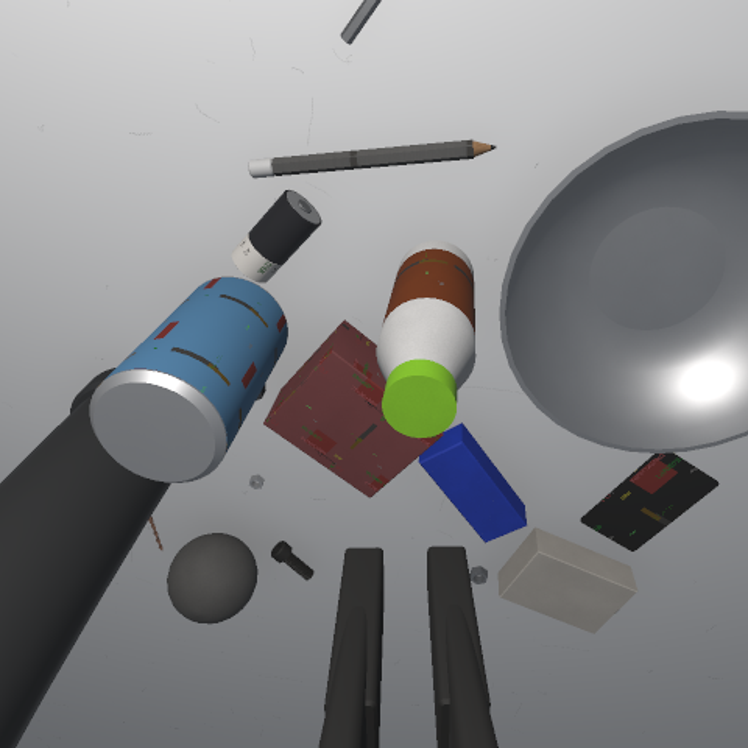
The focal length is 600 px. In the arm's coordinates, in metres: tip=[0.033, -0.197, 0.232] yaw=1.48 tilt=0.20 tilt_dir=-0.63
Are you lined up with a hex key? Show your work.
Hex key: pixel (359, 21)
Going straight down, the gripper lands at: (446, 210)
Offset right in the image ≈ -0.045 m
Offset up in the image ≈ 0.092 m
Image right, in the arm's axes = (cos(yaw), sin(yaw)) = (cos(1.48), sin(1.48)) = (0.091, 0.996)
Image up, in the arm's axes = (-sin(yaw), cos(yaw)) = (-0.996, 0.091)
Move = offset right · image right + offset up · image up = -0.045 · (0.091, 0.996) + 0.092 · (-0.996, 0.091) = (-0.096, -0.036) m
New position = tip + move = (0.033, -0.197) + (-0.096, -0.036) = (-0.063, -0.233) m
Length of the move = √((-0.096)² + (-0.036)²) = 0.103 m
Lined up (within 0.02 m)? 0.103 ≥ 0.02, so no
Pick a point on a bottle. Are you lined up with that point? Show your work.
Bottle: pixel (427, 338)
Going straight down, the gripper lands at: (446, 210)
Offset right in the image ≈ -0.005 m
Offset up in the image ≈ -0.024 m
Image right, in the arm's axes = (cos(yaw), sin(yaw)) = (cos(1.48), sin(1.48)) = (0.091, 0.996)
Image up, in the arm's axes = (-sin(yaw), cos(yaw)) = (-0.996, 0.091)
Move = offset right · image right + offset up · image up = -0.005 · (0.091, 0.996) + (-0.024) · (-0.996, 0.091) = (0.023, -0.007) m
New position = tip + move = (0.033, -0.197) + (0.023, -0.007) = (0.056, -0.204) m
Length of the move = √(0.023² + (-0.007)²) = 0.024 m
Lined up (within 0.02 m)? 0.024 ≥ 0.02, so no
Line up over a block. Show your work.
Block: pixel (474, 483)
Going straight down, the gripper lands at: (446, 210)
Offset right in the image ≈ 0.022 m
Offset up in the image ≈ -0.180 m
Image right, in the arm's axes = (cos(yaw), sin(yaw)) = (cos(1.48), sin(1.48)) = (0.091, 0.996)
Image up, in the arm's axes = (-sin(yaw), cos(yaw)) = (-0.996, 0.091)
Move = offset right · image right + offset up · image up = 0.022 · (0.091, 0.996) + (-0.180) · (-0.996, 0.091) = (0.181, 0.006) m
New position = tip + move = (0.033, -0.197) + (0.181, 0.006) = (0.214, -0.191) m
Length of the move = √(0.181² + 0.006²) = 0.181 m
Lined up before moving (within 0.02 m)? 0.181 ≥ 0.02, so no
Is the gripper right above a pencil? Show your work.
Pencil: pixel (368, 158)
Going straight down, the gripper lands at: (446, 210)
Offset right in the image ≈ -0.042 m
Offset up in the image ≈ 0.029 m
Image right, in the arm's axes = (cos(yaw), sin(yaw)) = (cos(1.48), sin(1.48)) = (0.091, 0.996)
Image up, in the arm's axes = (-sin(yaw), cos(yaw)) = (-0.996, 0.091)
Move = offset right · image right + offset up · image up = -0.042 · (0.091, 0.996) + 0.029 · (-0.996, 0.091) = (-0.033, -0.039) m
New position = tip + move = (0.033, -0.197) + (-0.033, -0.039) = (0.000, -0.236) m
Length of the move = √((-0.033)² + (-0.039)²) = 0.051 m
Lined up (within 0.02 m)? 0.051 ≥ 0.02, so no
